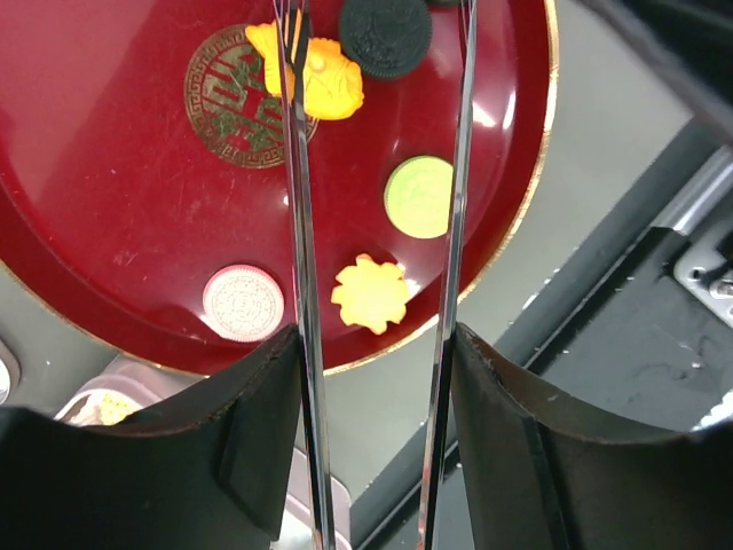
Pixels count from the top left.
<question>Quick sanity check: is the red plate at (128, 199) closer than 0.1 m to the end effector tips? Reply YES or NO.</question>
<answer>NO</answer>
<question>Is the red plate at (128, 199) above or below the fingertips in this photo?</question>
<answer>above</answer>
